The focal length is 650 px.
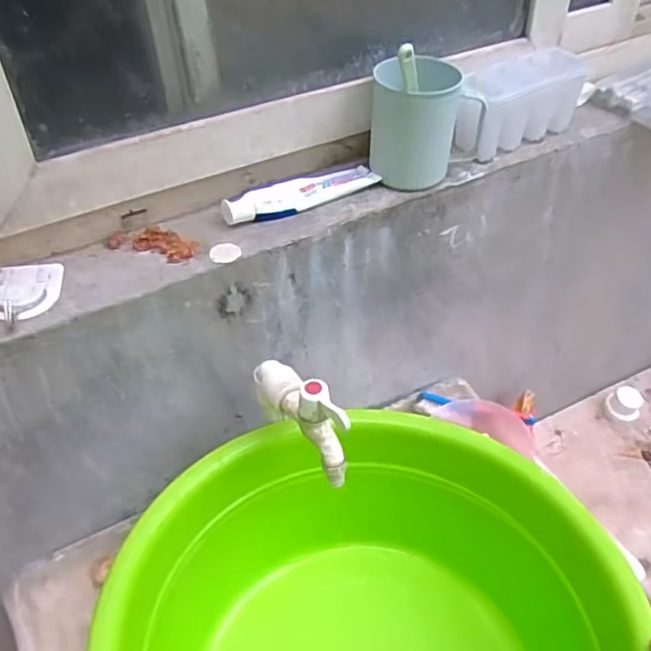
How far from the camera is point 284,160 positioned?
674mm

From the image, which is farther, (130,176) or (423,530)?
(423,530)

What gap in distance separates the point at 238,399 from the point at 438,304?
0.263 meters

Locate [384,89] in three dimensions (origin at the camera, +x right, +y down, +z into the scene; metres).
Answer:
(0.056, -0.224, 0.611)

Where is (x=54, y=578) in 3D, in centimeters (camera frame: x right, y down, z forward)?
(-27.8, 26.1, 66.4)

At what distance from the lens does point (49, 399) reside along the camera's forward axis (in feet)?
1.854

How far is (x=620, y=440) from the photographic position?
3.740 ft

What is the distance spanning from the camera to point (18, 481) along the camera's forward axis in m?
0.602

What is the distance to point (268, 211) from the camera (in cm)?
62.2

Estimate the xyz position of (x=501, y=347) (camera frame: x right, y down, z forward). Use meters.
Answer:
(0.249, 0.031, 0.914)

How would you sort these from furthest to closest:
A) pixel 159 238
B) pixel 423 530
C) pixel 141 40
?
pixel 423 530, pixel 159 238, pixel 141 40

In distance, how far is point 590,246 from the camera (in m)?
0.889

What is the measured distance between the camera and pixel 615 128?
76.1 cm

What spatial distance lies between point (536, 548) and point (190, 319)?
1.251 feet

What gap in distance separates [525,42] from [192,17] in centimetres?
37.9

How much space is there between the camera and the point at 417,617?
26.18 inches

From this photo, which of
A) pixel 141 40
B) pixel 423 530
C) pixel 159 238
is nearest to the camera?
pixel 141 40

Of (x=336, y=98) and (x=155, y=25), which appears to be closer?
(x=155, y=25)

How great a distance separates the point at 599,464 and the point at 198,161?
0.843m

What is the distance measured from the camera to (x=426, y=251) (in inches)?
28.21

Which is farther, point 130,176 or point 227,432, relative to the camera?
point 227,432

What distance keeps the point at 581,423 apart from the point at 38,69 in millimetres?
1009

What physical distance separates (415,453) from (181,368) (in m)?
0.245
